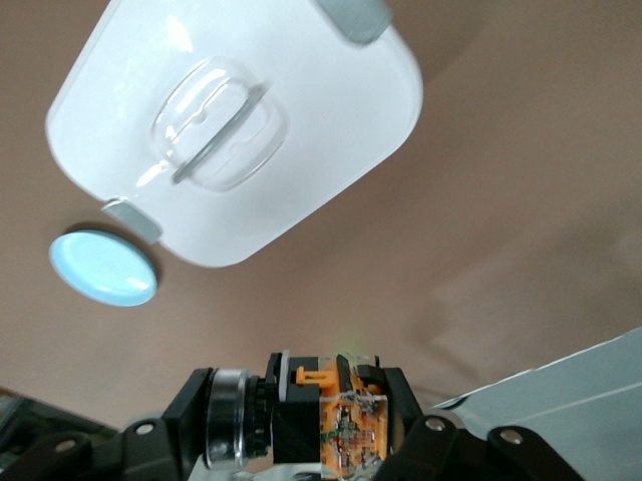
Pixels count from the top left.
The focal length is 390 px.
> Can you tell if the orange switch @ (317, 378) is closer to the camera than the spot at (531, 170)? (Y/N)
Y
> Taking depth into account, what's the distance between the spot at (624, 165) and the orange switch @ (317, 378)?
54.6 cm
> the depth at the spot at (497, 22)?
40.6 cm
> Which is the closer of the two, the spot at (343, 123) or the spot at (285, 209)?
The spot at (343, 123)
> Looking at this photo, would you say the spot at (123, 176) is nearer to the camera than the spot at (624, 165)? (Y/N)
Y
> The spot at (233, 243) — depth?
43.7 cm
